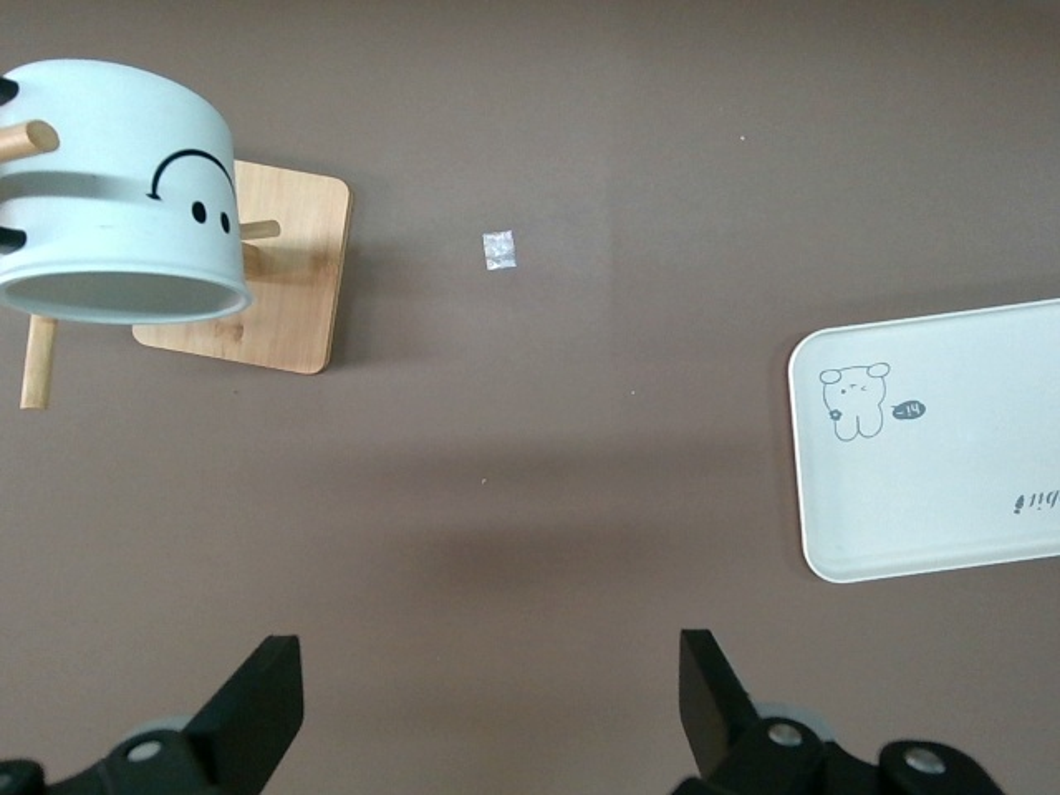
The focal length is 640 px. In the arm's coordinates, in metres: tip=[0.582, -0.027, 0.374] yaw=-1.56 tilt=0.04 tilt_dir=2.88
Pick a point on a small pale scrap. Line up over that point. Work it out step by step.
Small pale scrap: at (499, 244)
Spot straight below the gripper: (528, 420)
Offset right in the picture: about -0.020 m
Offset up in the picture: about 0.146 m
Picture right, in the arm's axes = (cos(yaw), sin(yaw)) = (cos(-1.56), sin(-1.56)) = (0.011, -1.000)
Picture up, in the arm's axes = (-sin(yaw), cos(yaw)) = (1.000, 0.011)
Move = offset right * picture right + offset up * picture up = -0.020 * (0.011, -1.000) + 0.146 * (1.000, 0.011) = (0.146, 0.022) m
Goal = tip + move = (0.582, -0.027) + (0.146, 0.022) = (0.728, -0.005) m
Distance to move = sqrt(0.146^2 + 0.022^2) = 0.148 m
Lined up to begin with (within 0.02 m)? 0.148 >= 0.02, so no
